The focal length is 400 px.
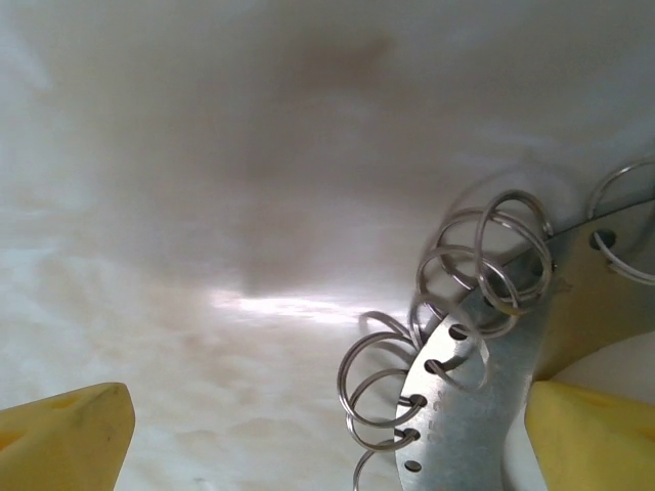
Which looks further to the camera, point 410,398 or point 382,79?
point 410,398

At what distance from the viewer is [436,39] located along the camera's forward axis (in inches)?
2.89

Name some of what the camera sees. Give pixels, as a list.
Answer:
- keyring (473,393)

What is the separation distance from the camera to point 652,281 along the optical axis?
0.257ft

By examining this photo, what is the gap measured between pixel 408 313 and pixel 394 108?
0.155 feet

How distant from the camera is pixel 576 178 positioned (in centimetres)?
7.6

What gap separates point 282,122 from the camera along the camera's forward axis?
8.8 cm

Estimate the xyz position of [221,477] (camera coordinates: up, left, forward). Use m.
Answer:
(-0.083, 0.039, 0.145)

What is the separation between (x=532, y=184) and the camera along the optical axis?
0.078 m

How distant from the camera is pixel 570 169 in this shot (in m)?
0.075

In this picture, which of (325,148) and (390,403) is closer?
(325,148)

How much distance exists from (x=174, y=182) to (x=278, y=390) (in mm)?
66

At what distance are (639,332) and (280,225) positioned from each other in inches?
3.18

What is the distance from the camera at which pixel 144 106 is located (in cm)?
9.6

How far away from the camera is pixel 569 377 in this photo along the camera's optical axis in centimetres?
9.1

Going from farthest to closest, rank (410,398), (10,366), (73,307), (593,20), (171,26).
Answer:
(10,366)
(73,307)
(410,398)
(171,26)
(593,20)

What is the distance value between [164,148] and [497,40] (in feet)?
0.252

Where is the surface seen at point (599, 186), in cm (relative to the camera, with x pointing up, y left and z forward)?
(1.2, -5.1, 7.5)
